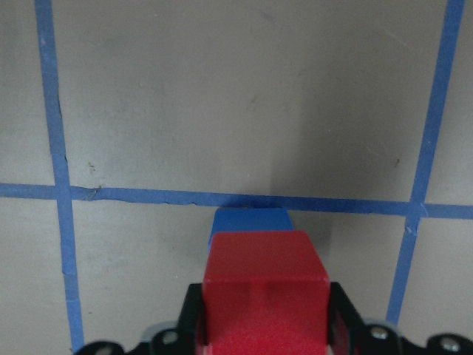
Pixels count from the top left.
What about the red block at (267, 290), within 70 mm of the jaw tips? Yes.
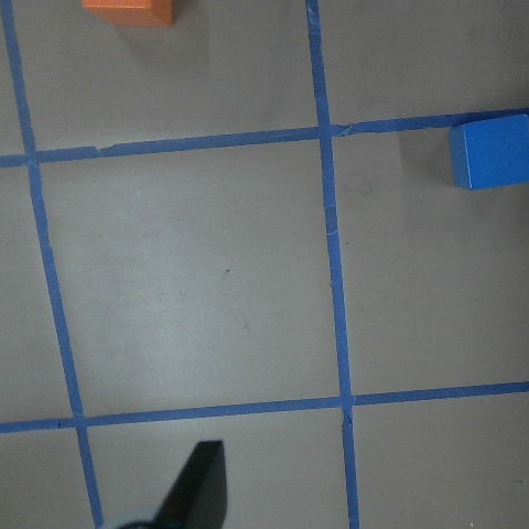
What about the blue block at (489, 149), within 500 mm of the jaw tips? Yes.
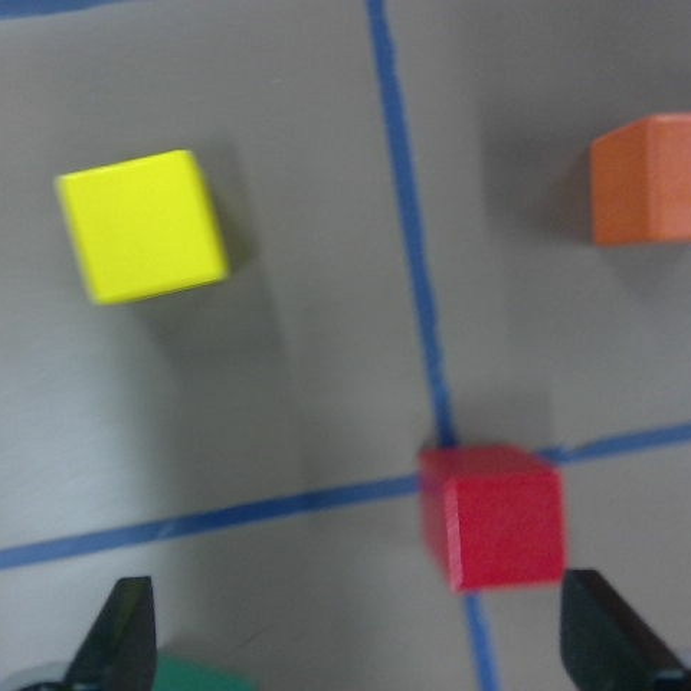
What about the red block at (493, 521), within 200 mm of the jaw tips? Yes.
